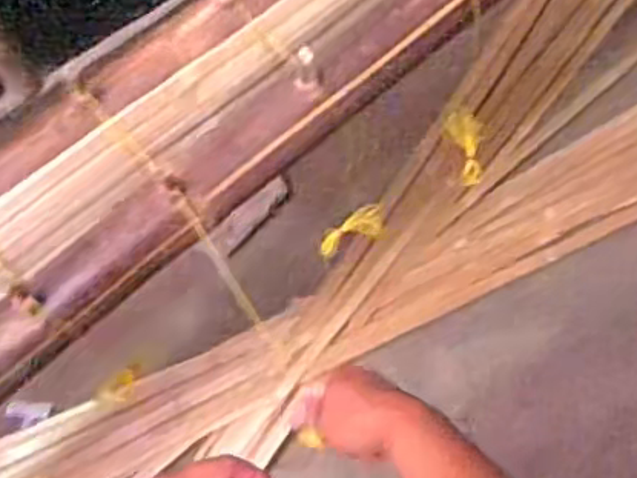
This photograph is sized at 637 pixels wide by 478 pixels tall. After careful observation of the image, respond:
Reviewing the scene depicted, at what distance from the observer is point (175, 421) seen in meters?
1.53

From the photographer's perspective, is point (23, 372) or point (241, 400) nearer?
point (23, 372)

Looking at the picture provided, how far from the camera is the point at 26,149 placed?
2.613ft

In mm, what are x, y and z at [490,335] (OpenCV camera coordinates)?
(323, 180, 1626)

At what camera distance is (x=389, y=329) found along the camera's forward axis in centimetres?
157.6

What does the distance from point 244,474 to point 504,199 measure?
1.19 meters

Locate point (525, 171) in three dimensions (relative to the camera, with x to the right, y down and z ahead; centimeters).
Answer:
(39.7, -12.9, 165.6)

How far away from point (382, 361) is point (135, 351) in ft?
1.53

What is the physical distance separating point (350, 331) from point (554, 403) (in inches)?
16.89

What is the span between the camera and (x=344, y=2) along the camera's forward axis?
0.81 meters

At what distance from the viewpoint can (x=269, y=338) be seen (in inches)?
61.68

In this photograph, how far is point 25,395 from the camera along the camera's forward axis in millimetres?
1652

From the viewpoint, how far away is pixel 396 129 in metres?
1.64

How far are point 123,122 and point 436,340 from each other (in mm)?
956

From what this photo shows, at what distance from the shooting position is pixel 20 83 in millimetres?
1021

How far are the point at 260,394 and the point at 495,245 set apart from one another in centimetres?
50.0

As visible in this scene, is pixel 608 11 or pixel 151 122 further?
pixel 608 11

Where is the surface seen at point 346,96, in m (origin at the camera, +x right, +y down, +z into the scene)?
(0.026, -0.128, 0.784)

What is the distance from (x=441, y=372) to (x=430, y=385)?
0.101 ft

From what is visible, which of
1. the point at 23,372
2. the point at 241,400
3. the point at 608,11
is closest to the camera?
the point at 23,372

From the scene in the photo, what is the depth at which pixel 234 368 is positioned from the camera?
155.1 centimetres

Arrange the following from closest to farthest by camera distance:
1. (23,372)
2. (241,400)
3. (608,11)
1. (23,372)
2. (241,400)
3. (608,11)

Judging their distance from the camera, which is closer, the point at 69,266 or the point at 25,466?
the point at 69,266
